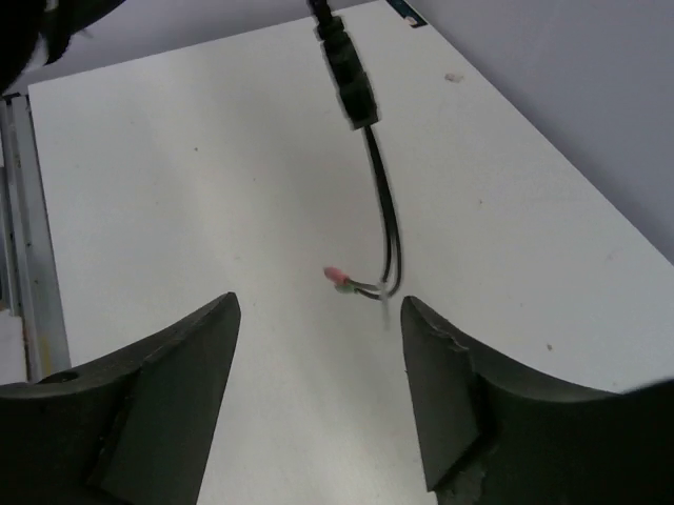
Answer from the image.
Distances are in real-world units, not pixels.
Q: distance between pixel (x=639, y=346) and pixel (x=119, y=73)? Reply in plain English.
About 87.5 cm.
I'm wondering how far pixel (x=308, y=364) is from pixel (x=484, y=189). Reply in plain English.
Around 33.7 cm, point to point.
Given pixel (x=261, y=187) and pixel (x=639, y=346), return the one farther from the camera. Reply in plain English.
The farther one is pixel (x=261, y=187).
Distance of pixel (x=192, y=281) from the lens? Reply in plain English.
Estimated at 49.8 cm.
